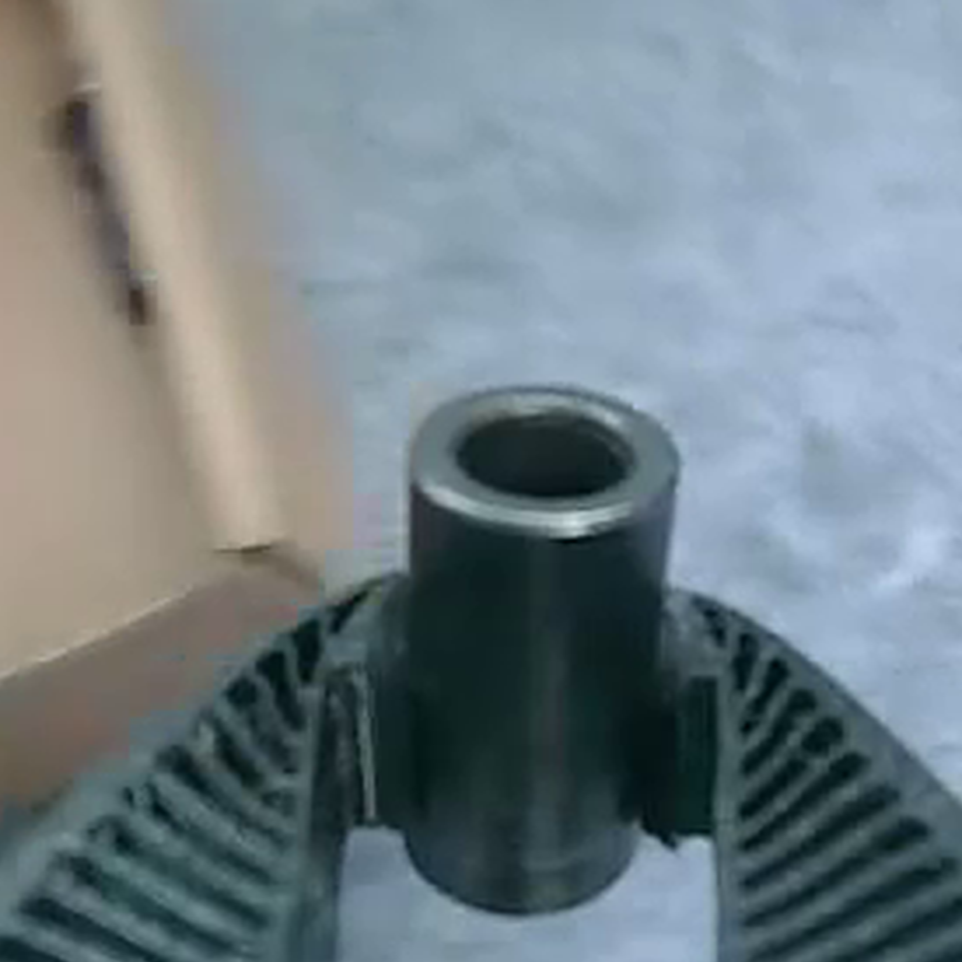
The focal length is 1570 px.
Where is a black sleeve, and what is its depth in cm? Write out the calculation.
Position in the image: (536, 589)
Endpoints: (509, 915), (543, 391)
Span in pixels = sqrt((543 - 509)^2 + (915 - 391)^2) = 525 px
True span: about 3.8 cm
Distance from the camera = focal length * true span / span in pixels = 1570 * 3.8 / 525 = 11.4 cm
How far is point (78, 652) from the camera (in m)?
0.179
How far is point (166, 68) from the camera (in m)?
0.226
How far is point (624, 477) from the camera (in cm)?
11.3
